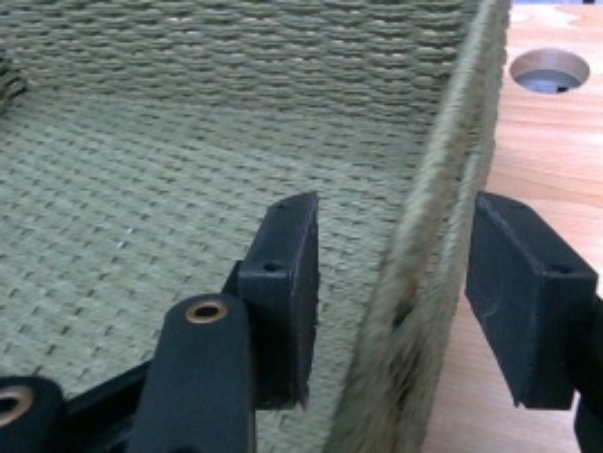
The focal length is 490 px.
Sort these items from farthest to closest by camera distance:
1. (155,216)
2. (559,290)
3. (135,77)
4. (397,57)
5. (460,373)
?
(135,77) > (155,216) > (397,57) > (460,373) > (559,290)

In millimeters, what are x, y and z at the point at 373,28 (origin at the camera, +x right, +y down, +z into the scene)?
(38, -103, 248)

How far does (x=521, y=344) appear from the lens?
7.7 centimetres

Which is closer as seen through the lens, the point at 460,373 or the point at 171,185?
the point at 460,373

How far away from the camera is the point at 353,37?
25.7 centimetres

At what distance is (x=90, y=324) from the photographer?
257 millimetres

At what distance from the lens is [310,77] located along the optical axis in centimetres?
29.0

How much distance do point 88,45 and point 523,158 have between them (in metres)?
0.298

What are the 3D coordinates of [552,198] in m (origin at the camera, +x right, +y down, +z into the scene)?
(0.131, -0.015, 0.242)

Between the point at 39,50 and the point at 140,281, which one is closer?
the point at 140,281

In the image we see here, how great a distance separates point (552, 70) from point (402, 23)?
0.144 meters

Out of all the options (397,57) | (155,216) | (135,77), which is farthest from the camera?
(135,77)

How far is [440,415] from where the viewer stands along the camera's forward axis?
19.2 cm

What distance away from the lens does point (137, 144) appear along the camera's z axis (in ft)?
1.106

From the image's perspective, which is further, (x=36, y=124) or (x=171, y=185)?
(x=36, y=124)

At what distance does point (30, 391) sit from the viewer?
0.061 metres

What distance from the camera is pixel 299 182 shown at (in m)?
0.280

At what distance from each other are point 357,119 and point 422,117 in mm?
41

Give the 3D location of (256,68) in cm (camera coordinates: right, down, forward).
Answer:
(-2.7, -9.8, 30.3)

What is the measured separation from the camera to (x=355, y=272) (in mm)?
237

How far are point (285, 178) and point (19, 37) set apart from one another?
237mm

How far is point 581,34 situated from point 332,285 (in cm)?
25.6

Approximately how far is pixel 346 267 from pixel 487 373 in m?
0.081
